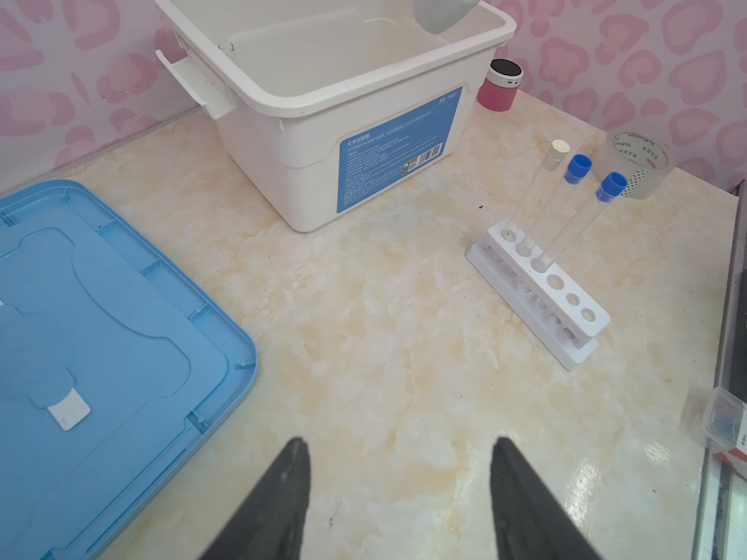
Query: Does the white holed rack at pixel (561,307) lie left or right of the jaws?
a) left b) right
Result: b) right
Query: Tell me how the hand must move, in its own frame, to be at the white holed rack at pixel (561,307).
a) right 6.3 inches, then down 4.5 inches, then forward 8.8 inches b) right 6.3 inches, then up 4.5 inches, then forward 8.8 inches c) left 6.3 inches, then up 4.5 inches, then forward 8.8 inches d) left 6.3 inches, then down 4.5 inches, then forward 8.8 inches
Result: a) right 6.3 inches, then down 4.5 inches, then forward 8.8 inches
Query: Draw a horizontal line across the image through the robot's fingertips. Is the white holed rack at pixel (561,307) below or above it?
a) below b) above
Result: b) above
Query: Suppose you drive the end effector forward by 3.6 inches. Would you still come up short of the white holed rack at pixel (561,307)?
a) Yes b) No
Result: a) Yes
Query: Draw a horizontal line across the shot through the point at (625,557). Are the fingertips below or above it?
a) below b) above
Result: b) above
